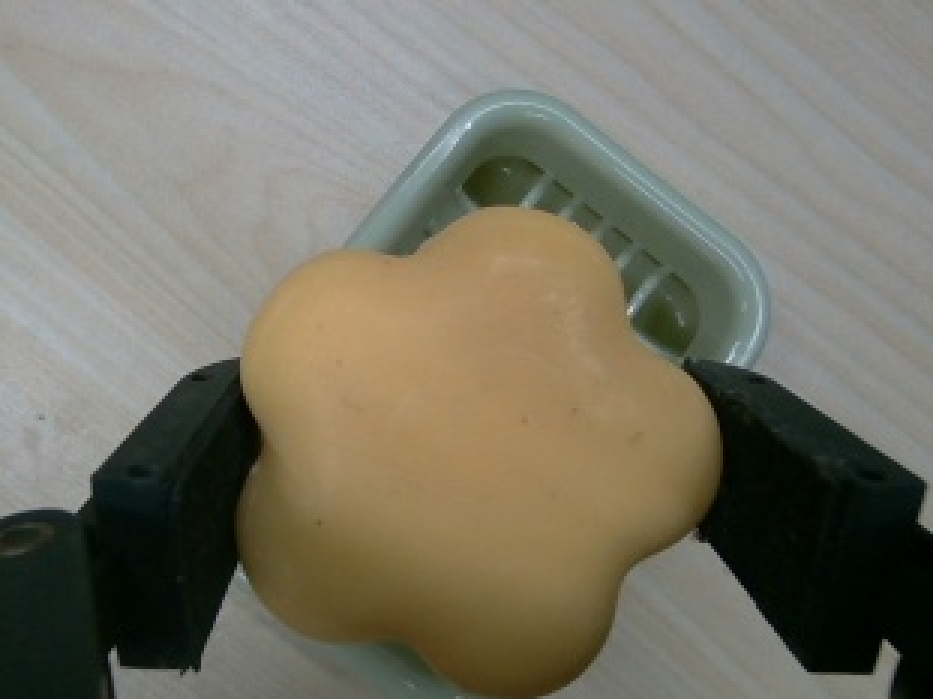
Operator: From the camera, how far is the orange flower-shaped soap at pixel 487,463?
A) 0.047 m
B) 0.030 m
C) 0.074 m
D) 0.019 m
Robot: C
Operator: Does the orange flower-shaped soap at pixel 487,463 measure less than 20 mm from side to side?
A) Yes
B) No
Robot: B
